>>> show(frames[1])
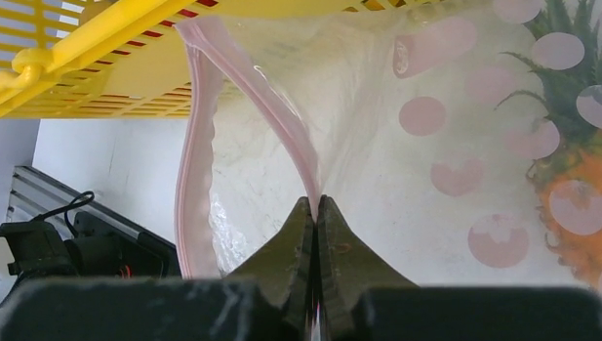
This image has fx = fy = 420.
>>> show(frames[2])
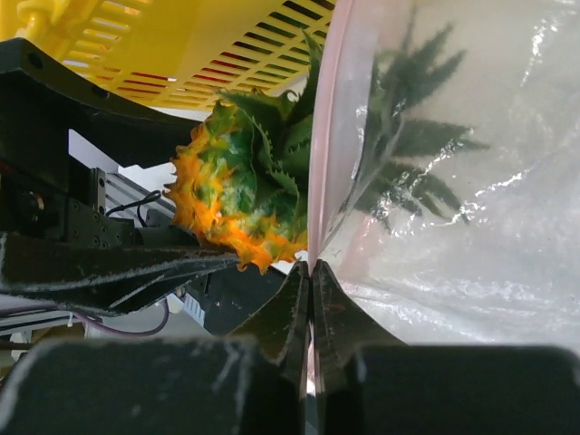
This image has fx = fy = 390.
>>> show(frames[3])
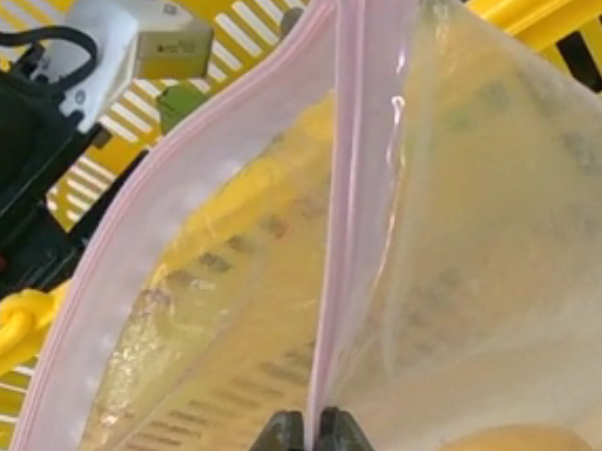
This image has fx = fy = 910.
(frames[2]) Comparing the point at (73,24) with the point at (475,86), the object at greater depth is the point at (73,24).
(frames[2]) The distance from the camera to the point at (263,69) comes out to 37.6 cm.
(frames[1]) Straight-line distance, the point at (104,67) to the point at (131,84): 4.3 cm.
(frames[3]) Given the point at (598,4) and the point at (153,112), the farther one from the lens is the point at (153,112).
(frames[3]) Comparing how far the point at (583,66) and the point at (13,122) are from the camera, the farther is the point at (13,122).
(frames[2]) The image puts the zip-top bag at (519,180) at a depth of 23.3 cm.
